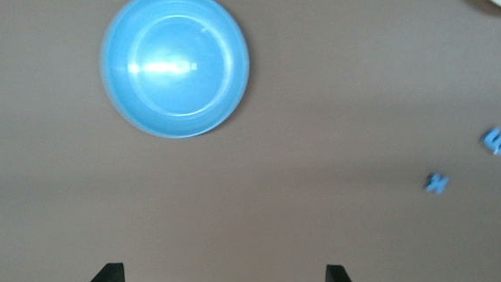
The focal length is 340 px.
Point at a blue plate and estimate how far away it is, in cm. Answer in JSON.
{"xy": [176, 58], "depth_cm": 48.2}
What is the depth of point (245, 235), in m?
0.541
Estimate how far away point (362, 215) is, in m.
0.529
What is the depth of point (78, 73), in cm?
49.6
